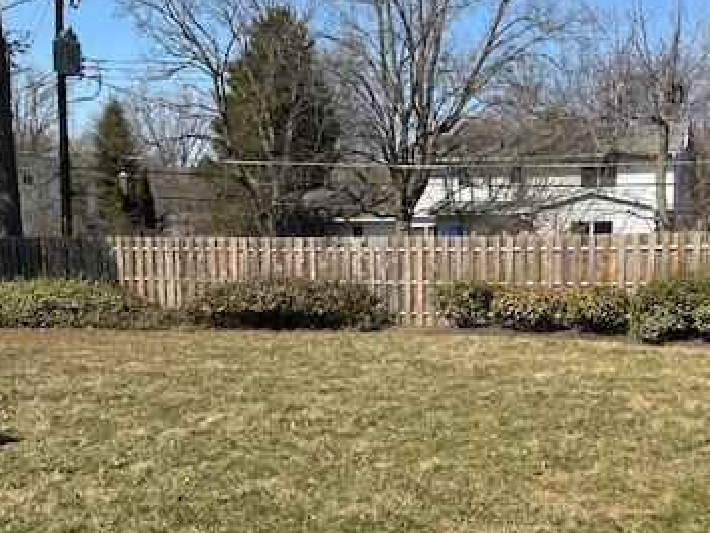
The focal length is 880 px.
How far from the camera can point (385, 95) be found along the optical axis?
2923 cm

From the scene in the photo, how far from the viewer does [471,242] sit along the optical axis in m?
13.8

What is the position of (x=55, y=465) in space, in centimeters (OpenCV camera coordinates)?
(-185, 125, 569)

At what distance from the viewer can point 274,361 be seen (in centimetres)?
1033

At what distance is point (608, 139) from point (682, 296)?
1908 cm

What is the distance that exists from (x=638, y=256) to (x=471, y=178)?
1882cm

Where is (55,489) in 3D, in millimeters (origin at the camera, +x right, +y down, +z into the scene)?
(-1677, 1267, 5144)

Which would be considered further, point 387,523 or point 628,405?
point 628,405

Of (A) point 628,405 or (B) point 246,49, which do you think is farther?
(B) point 246,49

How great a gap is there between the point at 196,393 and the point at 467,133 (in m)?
23.5

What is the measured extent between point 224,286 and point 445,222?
61.6 feet

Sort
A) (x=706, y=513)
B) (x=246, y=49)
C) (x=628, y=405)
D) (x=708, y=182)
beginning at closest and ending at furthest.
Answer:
(x=706, y=513)
(x=628, y=405)
(x=708, y=182)
(x=246, y=49)

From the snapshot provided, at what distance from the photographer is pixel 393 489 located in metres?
4.93

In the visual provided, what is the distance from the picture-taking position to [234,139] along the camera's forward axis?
31542 mm

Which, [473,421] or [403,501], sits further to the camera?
[473,421]

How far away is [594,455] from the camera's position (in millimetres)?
5590

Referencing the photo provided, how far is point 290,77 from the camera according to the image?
3012 cm

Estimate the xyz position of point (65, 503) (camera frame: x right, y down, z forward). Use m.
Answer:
(-1.54, 1.28, 4.88)

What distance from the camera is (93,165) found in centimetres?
4045

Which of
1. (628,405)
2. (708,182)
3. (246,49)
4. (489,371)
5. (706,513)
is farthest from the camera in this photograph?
(246,49)

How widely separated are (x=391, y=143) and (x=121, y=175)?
8.78 m

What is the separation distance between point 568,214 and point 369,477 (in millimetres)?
26127

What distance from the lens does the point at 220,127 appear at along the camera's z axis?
3206cm
